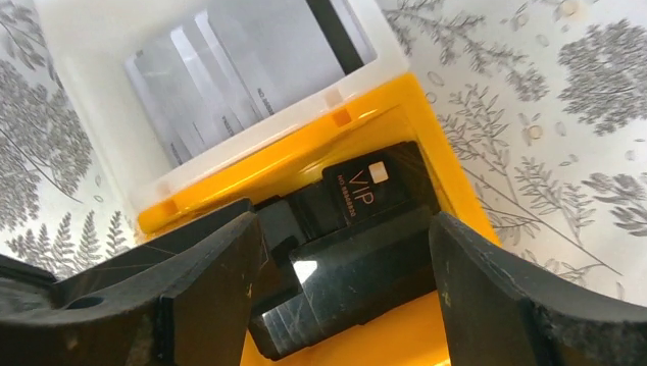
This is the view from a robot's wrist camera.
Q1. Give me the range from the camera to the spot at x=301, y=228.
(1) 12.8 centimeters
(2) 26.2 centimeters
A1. 2

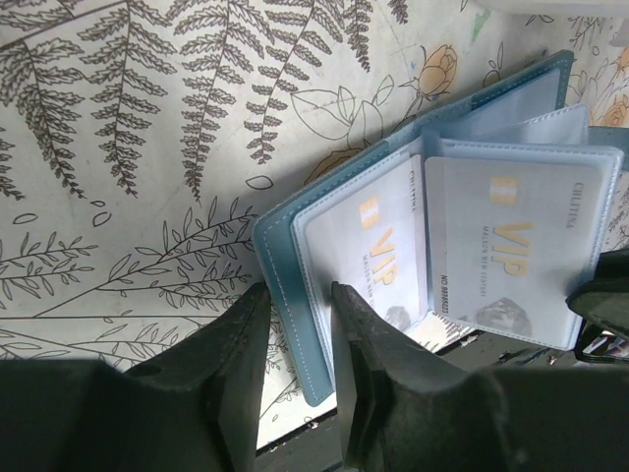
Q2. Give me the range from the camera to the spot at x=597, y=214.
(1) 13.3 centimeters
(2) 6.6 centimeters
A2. 1

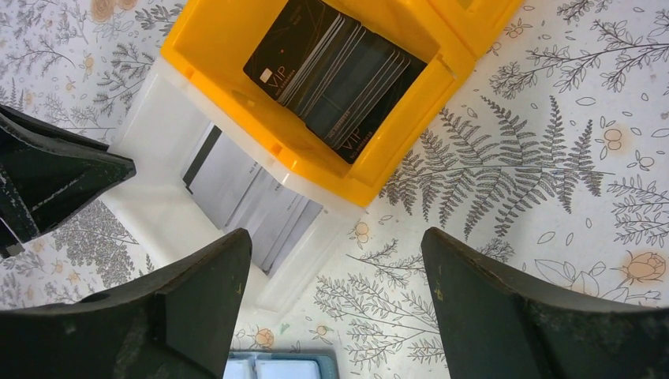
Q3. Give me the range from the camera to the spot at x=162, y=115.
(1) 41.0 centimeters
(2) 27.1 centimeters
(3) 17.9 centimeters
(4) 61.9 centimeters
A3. 2

